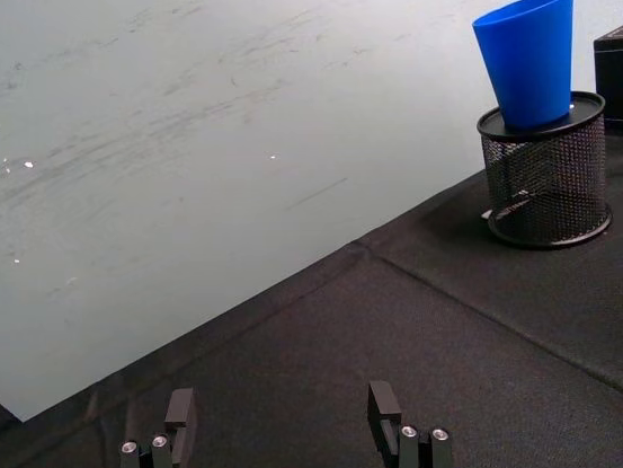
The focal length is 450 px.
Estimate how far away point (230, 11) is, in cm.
61.6
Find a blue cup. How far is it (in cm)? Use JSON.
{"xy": [530, 54], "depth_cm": 29.9}
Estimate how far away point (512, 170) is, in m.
0.349
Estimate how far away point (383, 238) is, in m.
0.453
